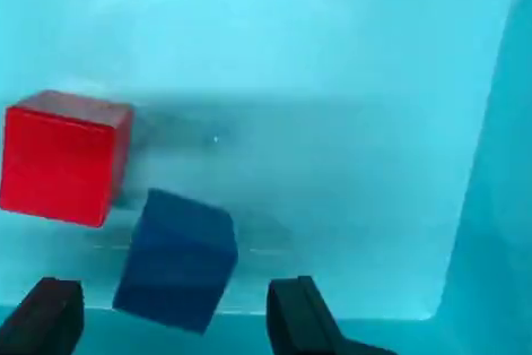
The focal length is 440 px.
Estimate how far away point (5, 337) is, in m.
0.102
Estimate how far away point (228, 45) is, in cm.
22.7
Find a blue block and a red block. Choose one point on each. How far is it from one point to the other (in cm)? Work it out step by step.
Blue block: pixel (183, 249), depth ≈ 20.6 cm
Red block: pixel (64, 139), depth ≈ 18.9 cm
Difference across the image ≈ 7.2 cm
Depth difference = 20.6 − 18.9 = 1.7 cm
Straight-line distance = √(difference across the image² + depth difference²) = √(7.2² + 1.7²) = 7.4 cm
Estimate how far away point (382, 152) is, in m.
0.245
